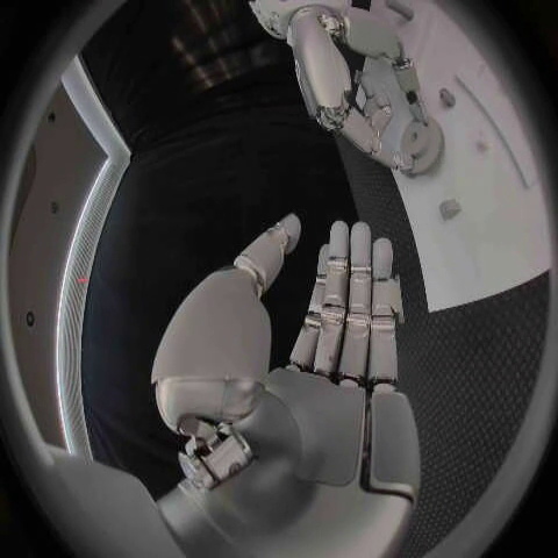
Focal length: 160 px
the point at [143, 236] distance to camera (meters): 0.675
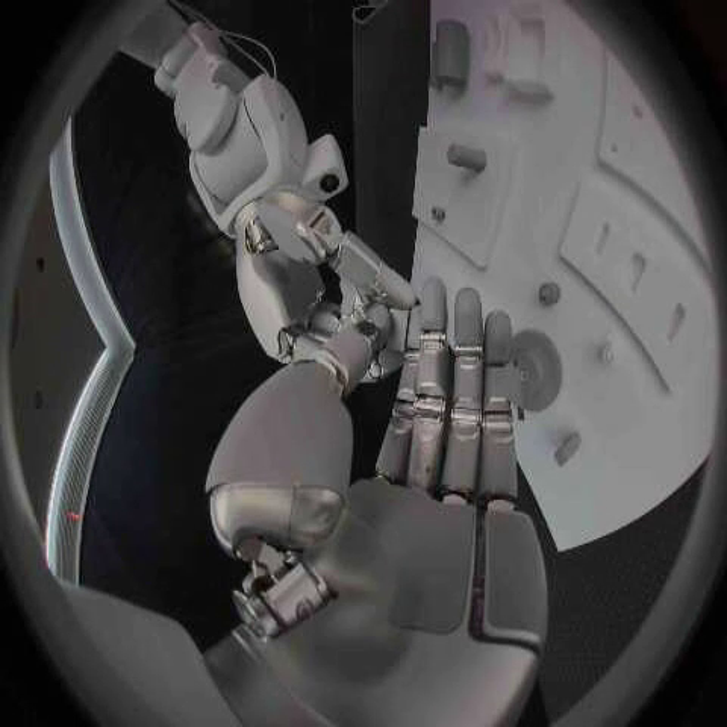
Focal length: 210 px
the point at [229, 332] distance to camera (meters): 1.066
